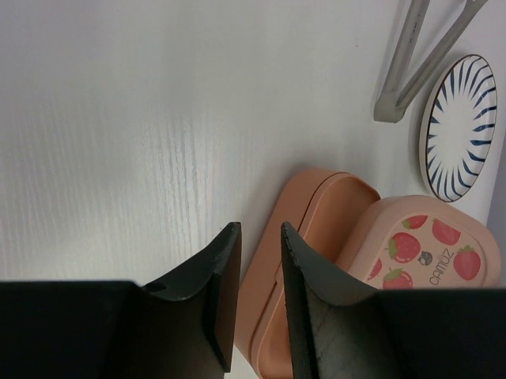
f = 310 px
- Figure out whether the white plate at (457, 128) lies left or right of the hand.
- Right, judging by the image.
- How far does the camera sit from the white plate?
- I'd estimate 441mm.
